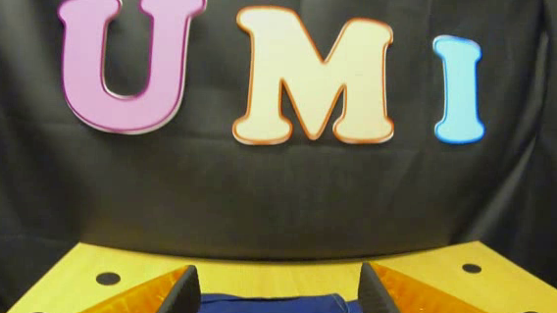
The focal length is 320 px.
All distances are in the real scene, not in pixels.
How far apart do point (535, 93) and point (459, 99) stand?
25.1 centimetres

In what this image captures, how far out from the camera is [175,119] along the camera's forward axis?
0.504 m

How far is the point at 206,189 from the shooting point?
0.559 meters

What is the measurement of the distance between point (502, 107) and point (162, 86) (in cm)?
68.5

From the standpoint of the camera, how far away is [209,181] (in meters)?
0.552

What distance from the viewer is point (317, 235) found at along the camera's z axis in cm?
60.8

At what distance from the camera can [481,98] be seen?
54.0 centimetres

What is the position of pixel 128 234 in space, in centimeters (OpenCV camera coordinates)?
(-31.0, 18.7, 58.4)

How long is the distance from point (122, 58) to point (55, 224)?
1.489ft

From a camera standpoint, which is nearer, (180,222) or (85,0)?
(85,0)

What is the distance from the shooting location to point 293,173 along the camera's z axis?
0.557 metres

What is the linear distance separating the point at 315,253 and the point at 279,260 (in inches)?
2.94

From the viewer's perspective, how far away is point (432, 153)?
567 millimetres

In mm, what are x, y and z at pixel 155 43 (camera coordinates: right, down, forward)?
(-203, -206, 454)

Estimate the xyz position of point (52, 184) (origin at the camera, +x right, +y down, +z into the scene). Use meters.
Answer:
(-0.476, 0.077, 0.536)

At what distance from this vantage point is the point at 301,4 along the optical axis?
0.456 meters

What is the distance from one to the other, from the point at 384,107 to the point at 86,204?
622mm

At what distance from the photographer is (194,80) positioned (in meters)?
0.484

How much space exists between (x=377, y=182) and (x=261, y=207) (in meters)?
0.225

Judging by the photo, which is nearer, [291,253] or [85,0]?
[85,0]
